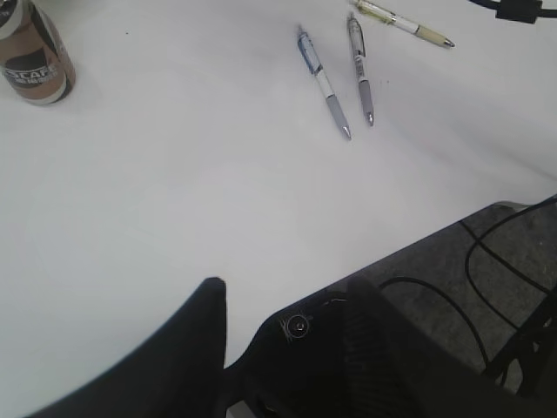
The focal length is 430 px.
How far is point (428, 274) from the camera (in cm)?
126.1
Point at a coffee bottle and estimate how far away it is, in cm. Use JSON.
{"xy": [36, 64], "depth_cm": 35.8}
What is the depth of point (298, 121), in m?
0.479
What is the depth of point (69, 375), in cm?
36.8
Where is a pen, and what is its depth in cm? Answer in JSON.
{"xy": [305, 43], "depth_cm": 49.7}
